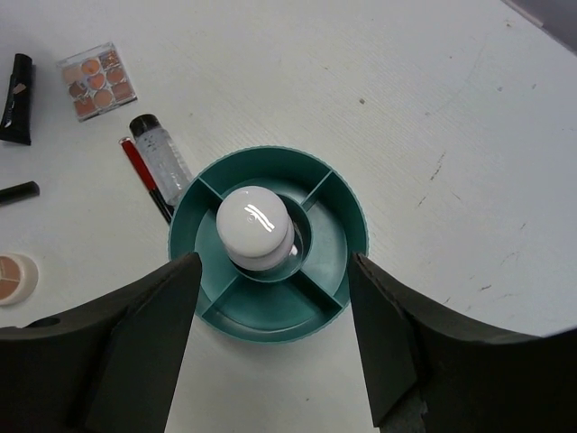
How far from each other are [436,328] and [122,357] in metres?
0.070

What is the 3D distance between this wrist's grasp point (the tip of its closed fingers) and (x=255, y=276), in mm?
89

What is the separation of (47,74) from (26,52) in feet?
0.121

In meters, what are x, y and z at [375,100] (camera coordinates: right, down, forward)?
(0.096, -0.134, 0.389)

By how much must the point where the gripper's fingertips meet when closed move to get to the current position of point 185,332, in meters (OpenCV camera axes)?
(-0.032, 0.024, -0.019)

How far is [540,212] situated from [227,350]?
1.157 ft

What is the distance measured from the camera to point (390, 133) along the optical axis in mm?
383

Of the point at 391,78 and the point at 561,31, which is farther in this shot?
the point at 561,31

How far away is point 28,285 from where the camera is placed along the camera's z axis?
333mm

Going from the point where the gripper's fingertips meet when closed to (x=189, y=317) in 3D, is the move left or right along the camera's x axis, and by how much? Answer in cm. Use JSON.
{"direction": "left", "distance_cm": 3.2}

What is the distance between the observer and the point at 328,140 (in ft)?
1.244

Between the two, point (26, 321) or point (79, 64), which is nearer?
point (26, 321)

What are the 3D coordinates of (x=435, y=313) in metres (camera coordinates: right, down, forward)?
(0.036, 0.022, 0.085)

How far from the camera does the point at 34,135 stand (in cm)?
37.1

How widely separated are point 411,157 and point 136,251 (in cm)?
30.1

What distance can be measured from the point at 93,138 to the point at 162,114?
0.077m

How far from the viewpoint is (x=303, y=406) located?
32.8 cm

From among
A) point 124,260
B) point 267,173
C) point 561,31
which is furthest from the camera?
point 561,31

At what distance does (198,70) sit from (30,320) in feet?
1.007

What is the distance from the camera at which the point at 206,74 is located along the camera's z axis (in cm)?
39.0

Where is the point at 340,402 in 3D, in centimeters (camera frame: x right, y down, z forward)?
(4.8, 17.0, 32.9)

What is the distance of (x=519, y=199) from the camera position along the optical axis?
37.2cm

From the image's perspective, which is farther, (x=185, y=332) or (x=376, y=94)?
(x=376, y=94)

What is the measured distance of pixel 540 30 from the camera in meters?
0.412

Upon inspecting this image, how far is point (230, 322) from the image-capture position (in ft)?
0.980

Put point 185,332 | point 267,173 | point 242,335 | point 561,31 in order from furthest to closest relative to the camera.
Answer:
point 561,31 > point 267,173 > point 242,335 > point 185,332

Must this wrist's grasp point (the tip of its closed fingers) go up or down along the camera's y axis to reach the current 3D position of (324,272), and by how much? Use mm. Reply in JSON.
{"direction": "down", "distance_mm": 30}
